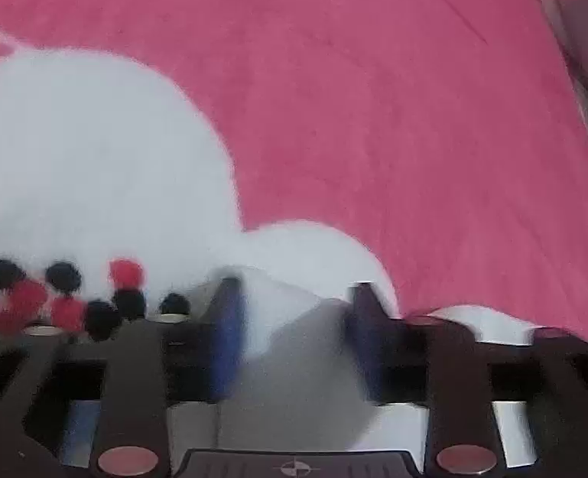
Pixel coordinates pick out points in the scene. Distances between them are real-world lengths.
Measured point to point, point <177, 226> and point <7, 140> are 5.5 cm apart.
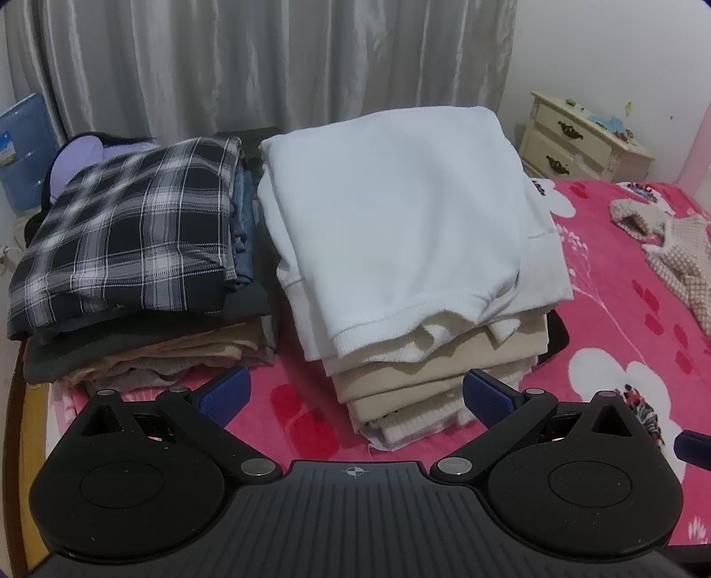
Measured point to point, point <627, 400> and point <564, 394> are 10.9 cm apart.
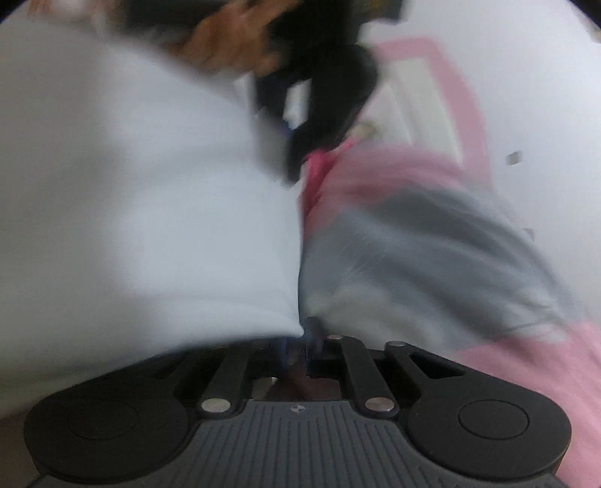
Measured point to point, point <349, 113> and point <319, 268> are 10.8 cm apart.
